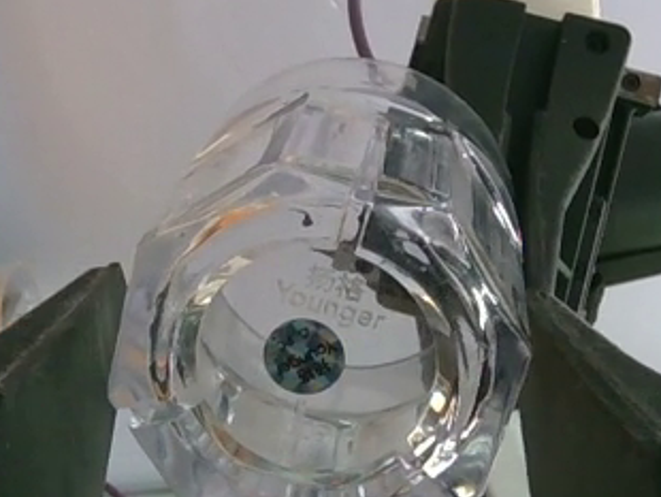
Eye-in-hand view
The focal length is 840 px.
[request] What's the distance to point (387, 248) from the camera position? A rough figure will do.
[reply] 12 cm
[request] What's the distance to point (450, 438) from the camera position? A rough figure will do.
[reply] 10 cm
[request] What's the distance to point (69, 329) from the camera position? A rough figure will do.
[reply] 12 cm
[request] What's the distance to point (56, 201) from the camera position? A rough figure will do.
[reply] 77 cm
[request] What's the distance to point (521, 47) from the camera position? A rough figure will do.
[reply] 25 cm
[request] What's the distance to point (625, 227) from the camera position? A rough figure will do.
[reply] 34 cm
